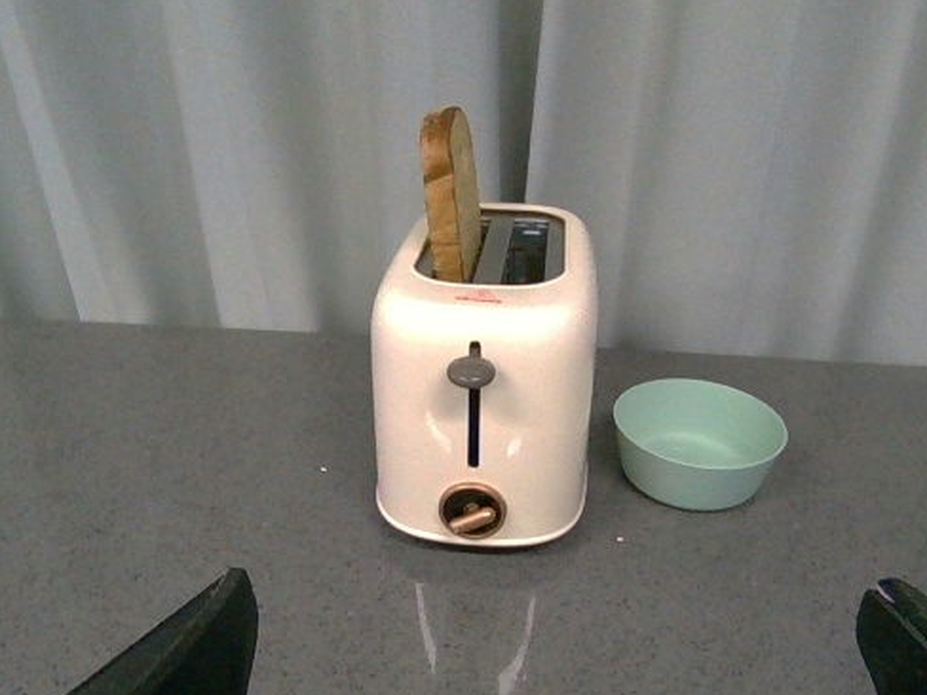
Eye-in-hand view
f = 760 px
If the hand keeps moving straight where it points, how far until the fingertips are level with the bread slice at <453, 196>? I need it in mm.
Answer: 364mm
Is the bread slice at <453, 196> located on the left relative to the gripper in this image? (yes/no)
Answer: yes
